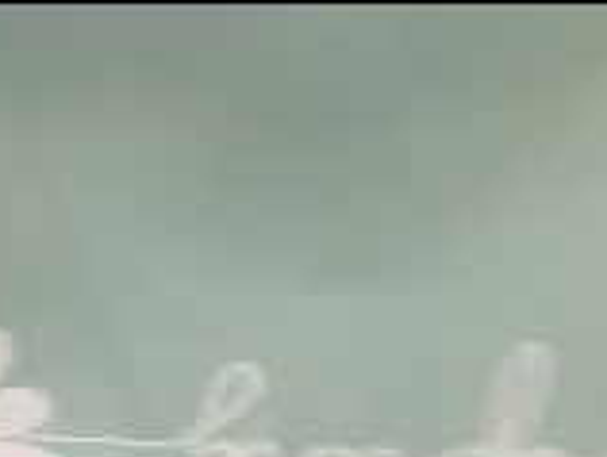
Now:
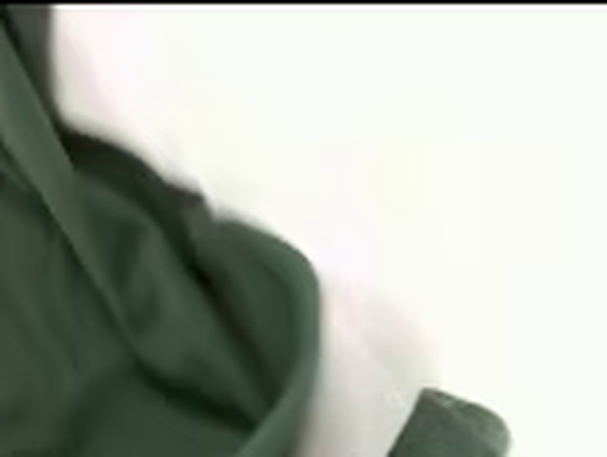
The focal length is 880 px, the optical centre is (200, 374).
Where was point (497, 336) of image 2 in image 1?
out of view
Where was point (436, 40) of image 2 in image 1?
out of view
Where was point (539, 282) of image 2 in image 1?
out of view
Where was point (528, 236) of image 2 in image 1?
out of view
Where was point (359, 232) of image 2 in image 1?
out of view
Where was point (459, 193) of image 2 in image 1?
out of view
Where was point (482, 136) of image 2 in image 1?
out of view
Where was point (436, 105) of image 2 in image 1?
out of view
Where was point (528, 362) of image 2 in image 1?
out of view
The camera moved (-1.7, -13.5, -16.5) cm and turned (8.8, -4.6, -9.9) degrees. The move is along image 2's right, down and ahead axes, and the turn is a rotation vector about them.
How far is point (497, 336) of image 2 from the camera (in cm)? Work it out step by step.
In image 1: out of view, so can't triangulate
Depth ≈ 30.5 cm
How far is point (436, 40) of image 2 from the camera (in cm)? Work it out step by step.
In image 1: out of view, so can't triangulate
Depth ≈ 28.6 cm
